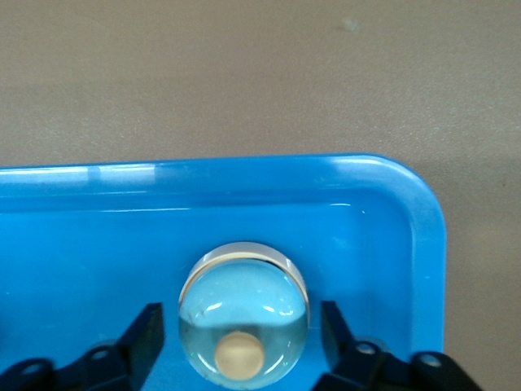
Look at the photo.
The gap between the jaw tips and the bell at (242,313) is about 1.6 in.
